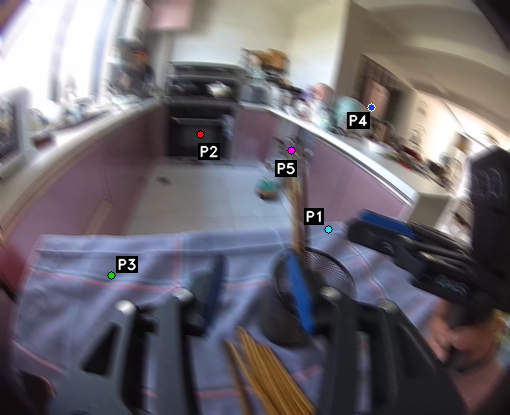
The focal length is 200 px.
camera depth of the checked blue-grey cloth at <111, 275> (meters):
0.22
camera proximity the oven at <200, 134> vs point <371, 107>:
oven at <200, 134>
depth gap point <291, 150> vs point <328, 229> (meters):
1.31
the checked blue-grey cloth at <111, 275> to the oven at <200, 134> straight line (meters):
2.13
